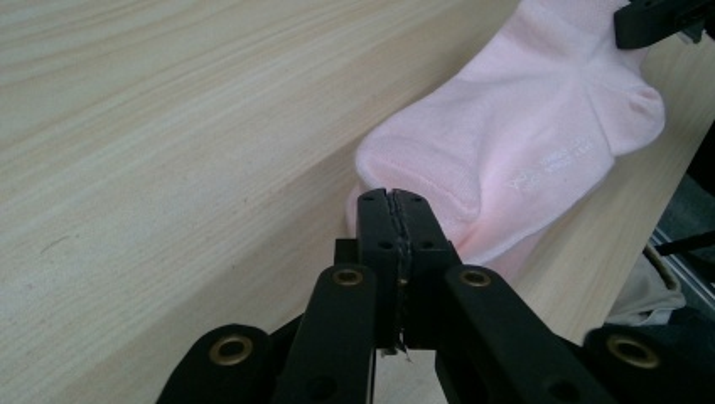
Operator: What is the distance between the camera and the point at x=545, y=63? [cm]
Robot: Somewhere near 16.8 cm.
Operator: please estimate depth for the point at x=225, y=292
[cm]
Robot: Around 13.9 cm.
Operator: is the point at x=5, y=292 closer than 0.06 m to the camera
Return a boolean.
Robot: False
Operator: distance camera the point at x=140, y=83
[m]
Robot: 0.165 m from the camera.
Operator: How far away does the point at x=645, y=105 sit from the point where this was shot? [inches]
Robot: That's 6.4 in.
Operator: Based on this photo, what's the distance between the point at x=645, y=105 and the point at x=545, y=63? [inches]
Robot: roughly 1.9 in
